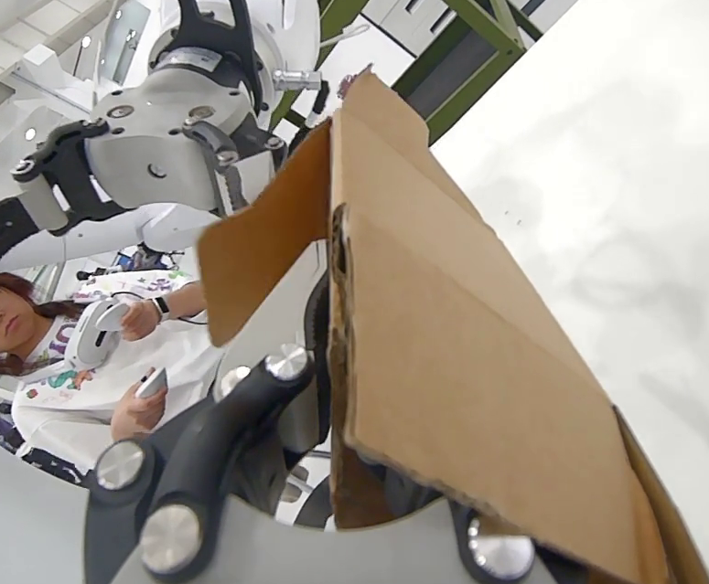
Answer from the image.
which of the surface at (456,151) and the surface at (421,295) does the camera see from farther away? surface at (456,151)
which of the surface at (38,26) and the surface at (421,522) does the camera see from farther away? surface at (38,26)
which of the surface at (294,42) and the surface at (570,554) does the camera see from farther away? surface at (294,42)
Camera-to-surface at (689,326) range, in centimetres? 25
